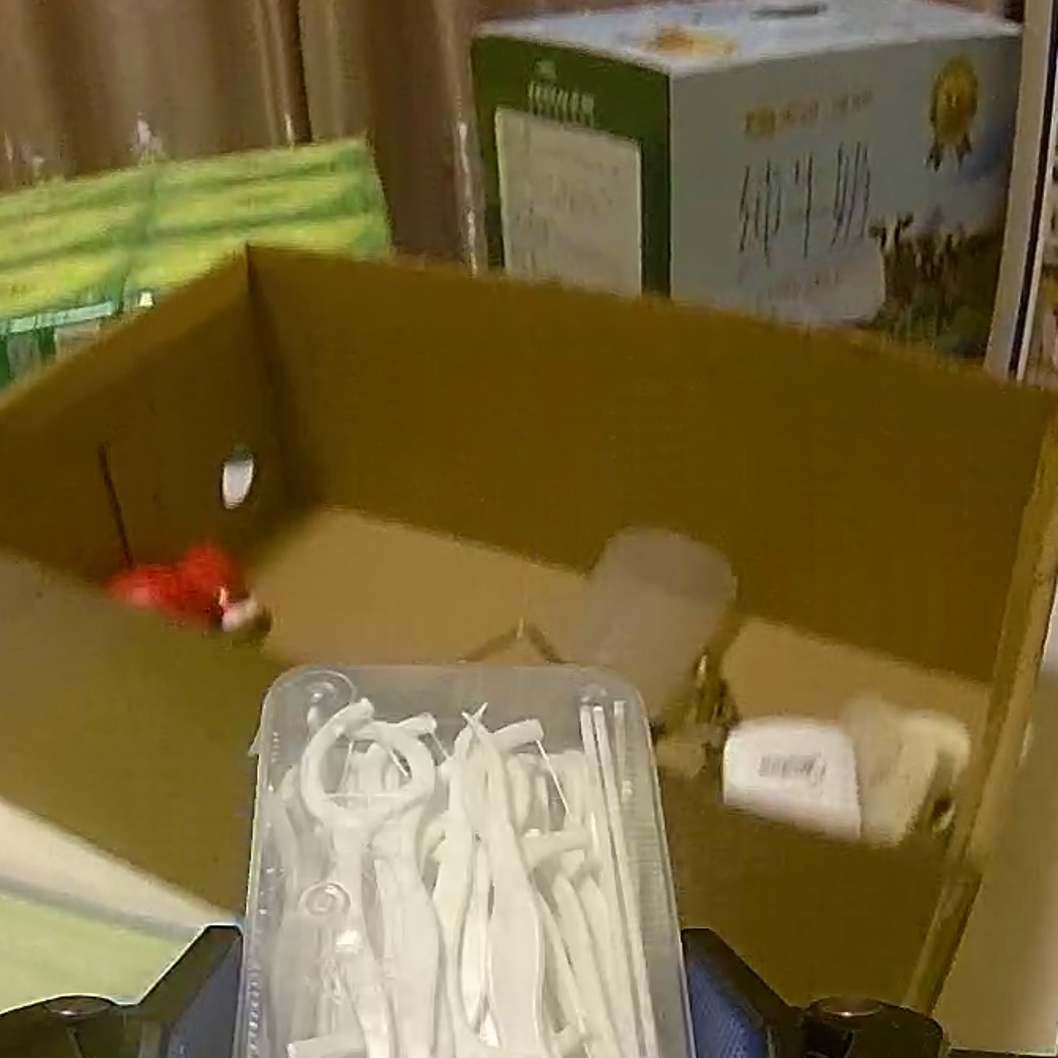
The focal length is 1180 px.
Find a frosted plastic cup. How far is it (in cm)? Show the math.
Location: (660, 594)
Edge pixels: (588, 582), (706, 646)
Size in the image = sqrt((706 - 588)^2 + (646 - 582)^2) = 134 px
Physical size ≈ 5.2 cm
Distance = focal length * physical size / size in the image = 1180 * 5.2 / 134 = 45.8 cm
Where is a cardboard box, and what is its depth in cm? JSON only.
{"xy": [449, 436], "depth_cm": 47.8}
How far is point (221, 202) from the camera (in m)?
0.617
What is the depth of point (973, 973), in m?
0.329
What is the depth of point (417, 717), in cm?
15.1
